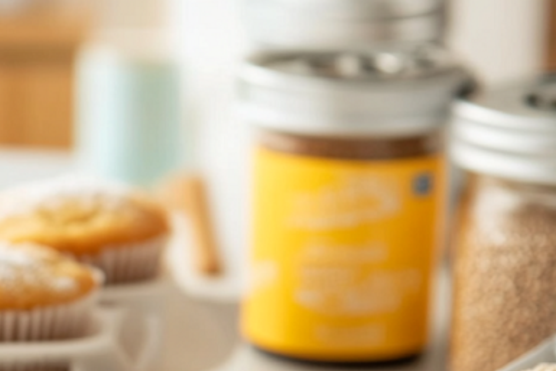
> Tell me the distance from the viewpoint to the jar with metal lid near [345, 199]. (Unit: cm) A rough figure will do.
79 cm
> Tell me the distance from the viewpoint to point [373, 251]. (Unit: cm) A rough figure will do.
80 cm
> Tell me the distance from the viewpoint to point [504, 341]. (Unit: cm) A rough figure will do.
78 cm
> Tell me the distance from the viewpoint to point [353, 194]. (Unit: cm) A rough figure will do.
79 cm
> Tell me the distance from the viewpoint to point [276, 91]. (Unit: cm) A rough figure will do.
80 cm
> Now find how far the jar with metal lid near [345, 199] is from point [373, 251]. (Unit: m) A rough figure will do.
0.02 m
